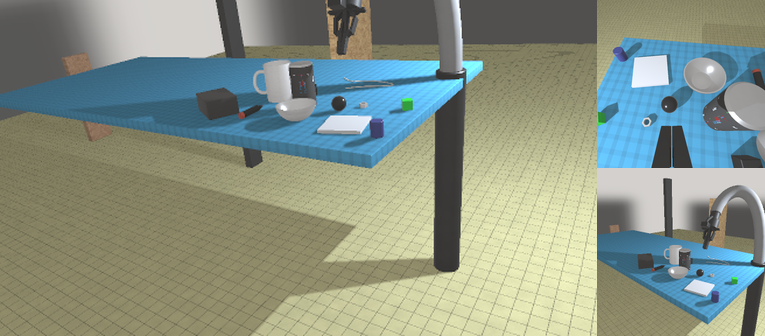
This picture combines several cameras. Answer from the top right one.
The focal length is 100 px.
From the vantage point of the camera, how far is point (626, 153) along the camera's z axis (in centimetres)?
19.7

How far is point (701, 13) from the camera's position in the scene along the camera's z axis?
1668 millimetres

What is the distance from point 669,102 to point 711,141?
0.415 feet

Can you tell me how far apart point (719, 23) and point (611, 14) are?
1.797 metres

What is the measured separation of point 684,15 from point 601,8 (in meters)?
1.497

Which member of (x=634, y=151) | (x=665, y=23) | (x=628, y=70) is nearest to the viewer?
(x=634, y=151)

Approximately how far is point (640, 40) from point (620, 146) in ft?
1.080

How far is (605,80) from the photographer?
0.871ft

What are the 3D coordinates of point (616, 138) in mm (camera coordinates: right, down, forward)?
(-148, 124, 207)

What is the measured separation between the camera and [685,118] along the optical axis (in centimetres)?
23.8

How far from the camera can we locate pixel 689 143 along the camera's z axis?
21.6 centimetres

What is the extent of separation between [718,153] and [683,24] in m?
1.691

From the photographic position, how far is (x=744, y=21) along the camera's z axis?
1.612 metres

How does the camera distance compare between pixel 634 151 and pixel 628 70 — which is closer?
pixel 634 151

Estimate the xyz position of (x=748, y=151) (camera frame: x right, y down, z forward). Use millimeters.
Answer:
(140, 141, 220)

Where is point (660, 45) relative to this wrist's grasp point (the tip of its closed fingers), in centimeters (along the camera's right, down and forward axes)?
(-6.5, -18.7, 23.9)

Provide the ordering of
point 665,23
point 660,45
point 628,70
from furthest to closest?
point 665,23, point 660,45, point 628,70

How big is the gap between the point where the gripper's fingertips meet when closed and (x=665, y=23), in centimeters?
173.6

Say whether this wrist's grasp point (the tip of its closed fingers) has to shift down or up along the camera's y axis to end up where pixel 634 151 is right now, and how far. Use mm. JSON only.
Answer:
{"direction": "down", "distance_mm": 93}

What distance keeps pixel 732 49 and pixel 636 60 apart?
320 mm

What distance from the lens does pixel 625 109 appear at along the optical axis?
0.235 meters

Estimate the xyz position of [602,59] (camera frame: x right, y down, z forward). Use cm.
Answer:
(-100.5, -32.0, 114.6)

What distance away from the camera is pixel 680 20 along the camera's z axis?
155.4cm

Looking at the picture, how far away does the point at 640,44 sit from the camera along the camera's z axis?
33.6cm
